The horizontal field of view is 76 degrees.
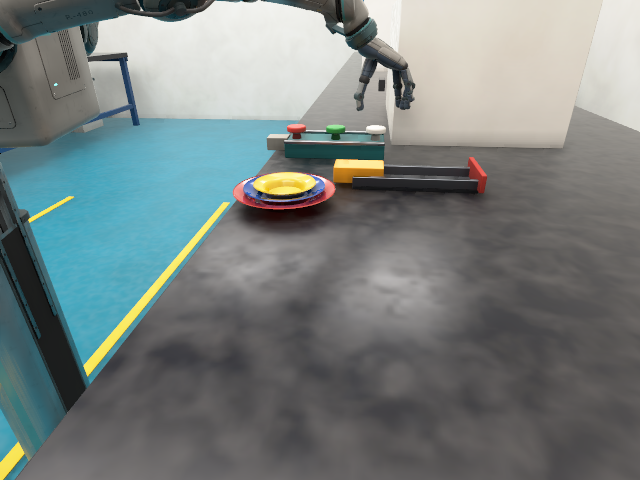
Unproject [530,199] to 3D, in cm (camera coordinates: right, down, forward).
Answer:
(35.4, -6.8, 68.5)

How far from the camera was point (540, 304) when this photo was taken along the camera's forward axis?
0.428 metres

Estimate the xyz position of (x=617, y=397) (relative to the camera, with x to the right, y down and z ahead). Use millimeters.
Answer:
(235, 124, 321)

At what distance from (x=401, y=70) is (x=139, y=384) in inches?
28.73

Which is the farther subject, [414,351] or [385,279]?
[385,279]

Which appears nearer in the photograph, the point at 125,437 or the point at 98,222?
the point at 125,437

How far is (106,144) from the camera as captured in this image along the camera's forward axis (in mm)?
4435

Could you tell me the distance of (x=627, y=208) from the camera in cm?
64.8

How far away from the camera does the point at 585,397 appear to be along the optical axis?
321 millimetres

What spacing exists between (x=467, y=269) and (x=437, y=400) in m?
0.211

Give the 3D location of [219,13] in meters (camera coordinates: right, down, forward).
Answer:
(-1.230, -2.772, 4.977)

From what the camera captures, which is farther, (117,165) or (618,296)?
(117,165)

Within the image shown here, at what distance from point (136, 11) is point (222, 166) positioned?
3.259 metres

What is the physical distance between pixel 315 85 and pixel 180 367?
5.310 m

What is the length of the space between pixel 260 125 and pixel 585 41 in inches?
184.16

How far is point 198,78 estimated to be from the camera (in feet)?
17.604

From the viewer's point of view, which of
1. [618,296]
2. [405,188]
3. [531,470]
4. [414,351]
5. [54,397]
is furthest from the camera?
[54,397]

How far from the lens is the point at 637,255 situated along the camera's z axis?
20.34 inches

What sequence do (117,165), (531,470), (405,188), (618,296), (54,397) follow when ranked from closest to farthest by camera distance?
(531,470) < (618,296) < (405,188) < (54,397) < (117,165)

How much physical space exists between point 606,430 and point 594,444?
0.019 meters

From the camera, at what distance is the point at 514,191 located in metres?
0.718

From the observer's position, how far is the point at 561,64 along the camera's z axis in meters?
0.877

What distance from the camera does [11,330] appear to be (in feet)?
2.656
